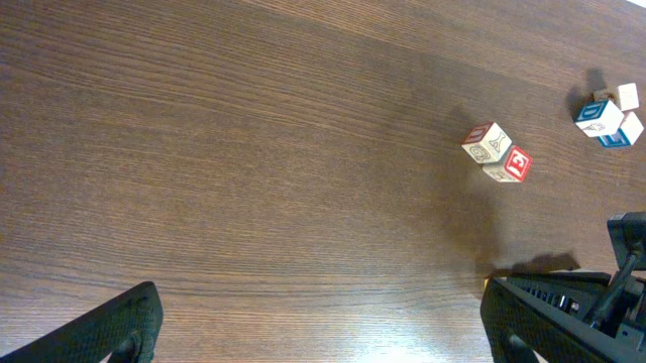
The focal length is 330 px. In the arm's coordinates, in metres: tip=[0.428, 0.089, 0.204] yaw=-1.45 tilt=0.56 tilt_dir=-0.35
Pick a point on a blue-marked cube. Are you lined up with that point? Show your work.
Blue-marked cube: at (600, 119)
Spot straight below the gripper: (260, 226)
Error right in the image: about 0.392 m
Error up in the image: about 0.122 m
Image right, in the arm's axes = (cos(yaw), sin(yaw)) = (cos(-1.45), sin(-1.45)) = (0.121, -0.993)
Image up, in the arm's axes = (-sin(yaw), cos(yaw)) = (0.993, 0.121)
Move = error right * image right + error up * image up = 0.392 * (0.121, -0.993) + 0.122 * (0.993, 0.121) = (0.169, -0.374) m
Goal = tip + move = (0.428, 0.089) + (0.169, -0.374) = (0.597, -0.285) m
Length of the move = sqrt(0.169^2 + (-0.374)^2) = 0.410 m
Lined up (within 0.02 m)? 0.410 >= 0.02, so no
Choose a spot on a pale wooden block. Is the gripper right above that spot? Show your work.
Pale wooden block: at (488, 141)
Spot straight below the gripper: (260, 226)
Error right in the image: about 0.227 m
Error up in the image: about 0.085 m
Image right, in the arm's axes = (cos(yaw), sin(yaw)) = (cos(-1.45), sin(-1.45)) = (0.121, -0.993)
Image up, in the arm's axes = (-sin(yaw), cos(yaw)) = (0.993, 0.121)
Move = error right * image right + error up * image up = 0.227 * (0.121, -0.993) + 0.085 * (0.993, 0.121) = (0.112, -0.215) m
Goal = tip + move = (0.428, 0.089) + (0.112, -0.215) = (0.540, -0.126) m
Length of the move = sqrt(0.112^2 + (-0.215)^2) = 0.242 m
Lined up (within 0.02 m)? 0.242 >= 0.02, so no
